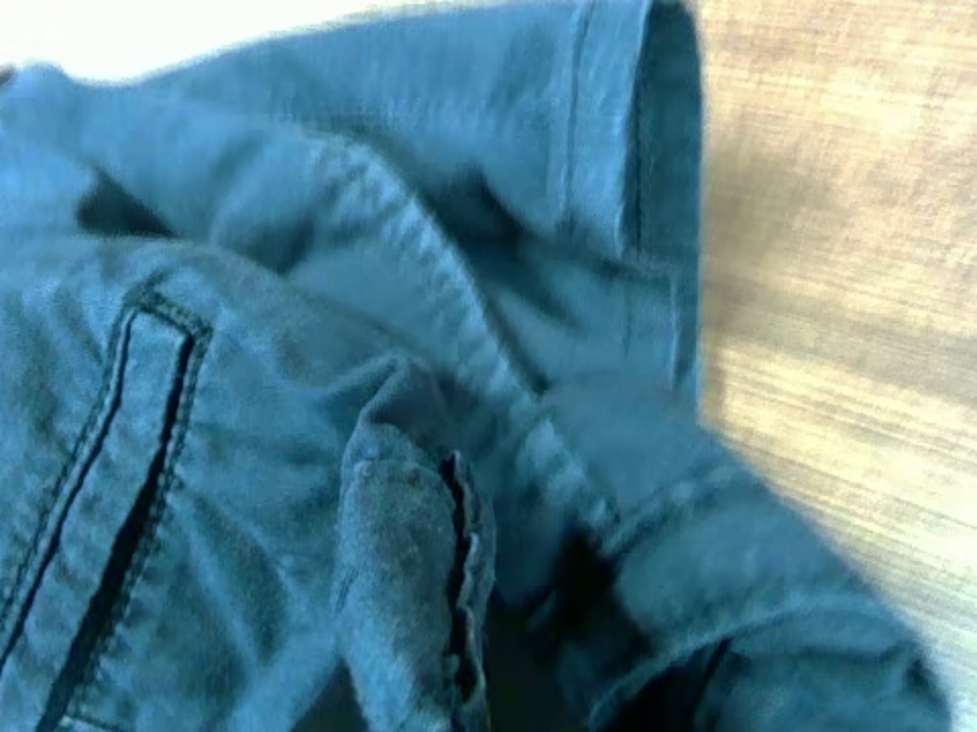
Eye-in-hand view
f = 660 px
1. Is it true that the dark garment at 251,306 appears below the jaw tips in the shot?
No.
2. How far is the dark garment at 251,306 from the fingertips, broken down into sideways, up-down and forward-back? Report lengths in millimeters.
To land the fingertips on the dark garment at 251,306, translate the gripper 34 millimetres left, 33 millimetres up and 35 millimetres forward.
